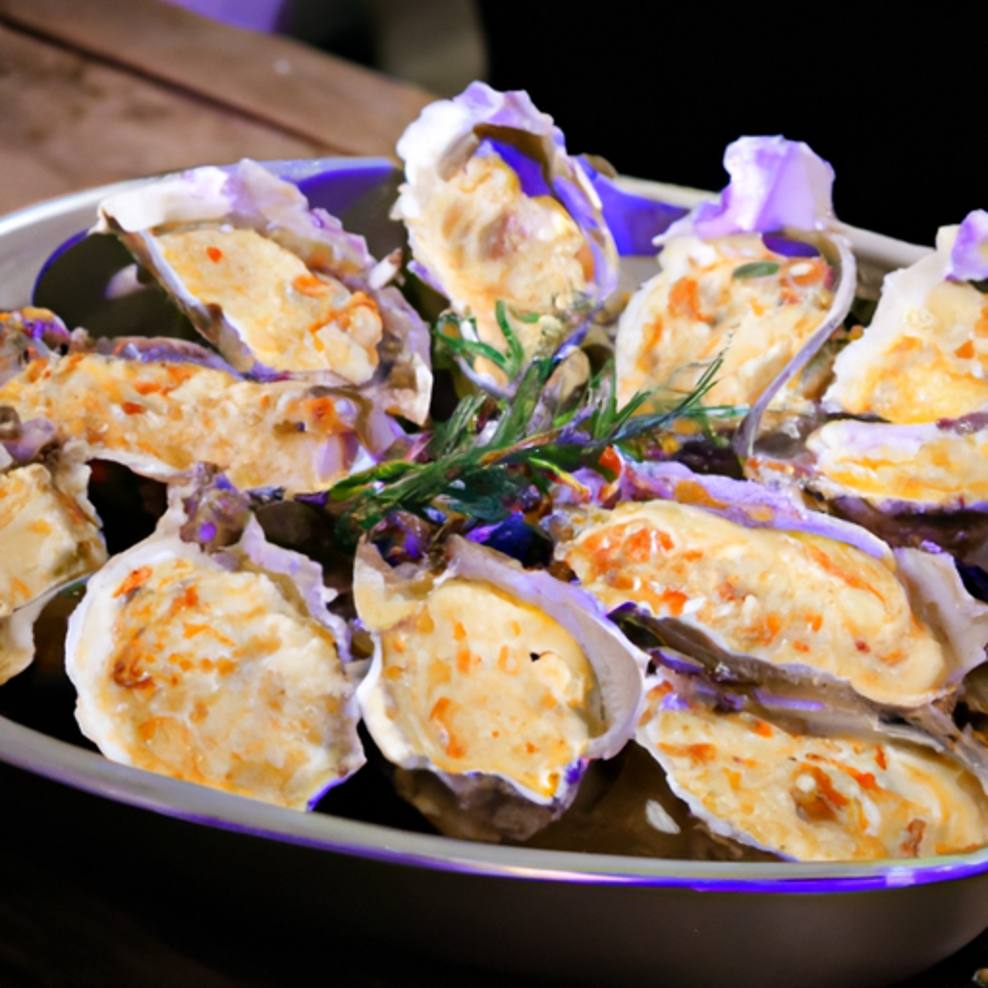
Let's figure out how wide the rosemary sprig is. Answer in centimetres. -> That'd be about 4 cm.
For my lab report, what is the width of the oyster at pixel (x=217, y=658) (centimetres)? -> Around 6 cm, I'd say.
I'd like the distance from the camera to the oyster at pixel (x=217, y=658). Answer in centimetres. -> Roughly 33 cm from the viewpoint.
